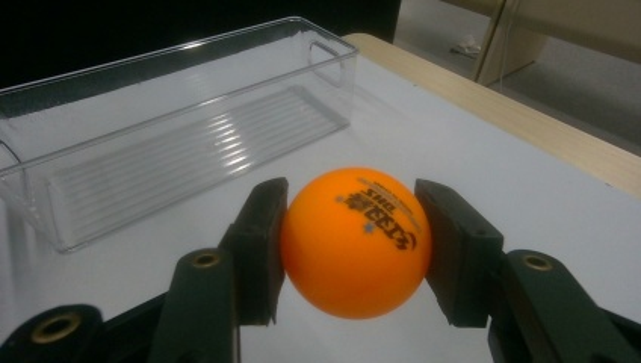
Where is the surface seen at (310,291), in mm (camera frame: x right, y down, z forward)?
(-2, 25, 74)

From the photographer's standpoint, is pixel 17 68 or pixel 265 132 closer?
pixel 265 132

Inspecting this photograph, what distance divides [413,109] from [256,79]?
0.165 m

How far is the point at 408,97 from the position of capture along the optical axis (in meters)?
0.355

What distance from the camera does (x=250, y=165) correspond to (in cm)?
27.5

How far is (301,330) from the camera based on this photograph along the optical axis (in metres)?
0.183

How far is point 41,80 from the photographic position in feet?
0.760

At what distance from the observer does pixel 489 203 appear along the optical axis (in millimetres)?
251

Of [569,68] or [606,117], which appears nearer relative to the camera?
[606,117]

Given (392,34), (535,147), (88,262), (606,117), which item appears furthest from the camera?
(606,117)

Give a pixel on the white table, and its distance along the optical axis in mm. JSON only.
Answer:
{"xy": [467, 159], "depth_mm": 286}

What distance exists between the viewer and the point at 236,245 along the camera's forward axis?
0.070 meters

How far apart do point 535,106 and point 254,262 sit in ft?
6.187

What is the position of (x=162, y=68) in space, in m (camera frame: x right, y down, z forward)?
(-0.132, -0.094, 0.273)

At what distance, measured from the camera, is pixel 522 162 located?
0.285 metres

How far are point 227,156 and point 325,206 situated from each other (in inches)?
8.23

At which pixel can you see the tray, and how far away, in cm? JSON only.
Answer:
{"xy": [165, 129], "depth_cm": 21.0}

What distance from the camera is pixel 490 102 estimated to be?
0.386 m

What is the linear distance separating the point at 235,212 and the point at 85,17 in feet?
2.758

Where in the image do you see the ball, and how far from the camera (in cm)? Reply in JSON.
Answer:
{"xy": [356, 241], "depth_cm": 6.8}
